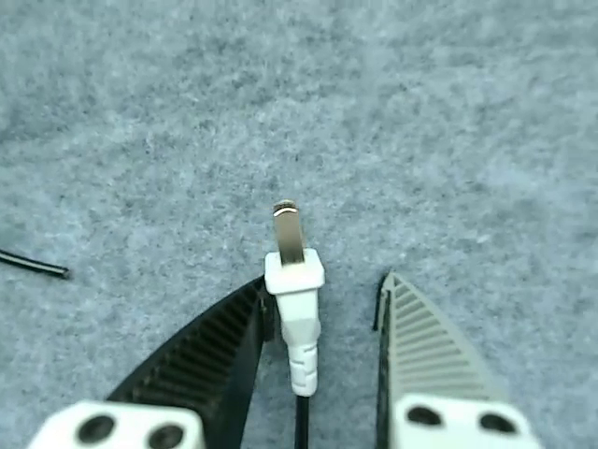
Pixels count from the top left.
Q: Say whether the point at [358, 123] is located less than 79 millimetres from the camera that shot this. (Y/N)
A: N
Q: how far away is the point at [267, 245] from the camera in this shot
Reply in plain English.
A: Somewhere near 113 millimetres.
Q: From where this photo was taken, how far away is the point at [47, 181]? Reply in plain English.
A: Roughly 114 millimetres from the viewpoint.
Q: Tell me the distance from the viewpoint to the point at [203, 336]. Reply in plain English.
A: It's about 98 millimetres away.
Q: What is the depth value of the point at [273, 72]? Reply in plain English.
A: 102 millimetres, roughly.
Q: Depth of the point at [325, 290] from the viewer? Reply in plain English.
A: The point at [325, 290] sits about 115 millimetres away.
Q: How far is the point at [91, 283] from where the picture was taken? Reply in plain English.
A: I'd say 120 millimetres.
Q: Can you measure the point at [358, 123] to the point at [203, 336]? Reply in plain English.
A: About 63 millimetres.
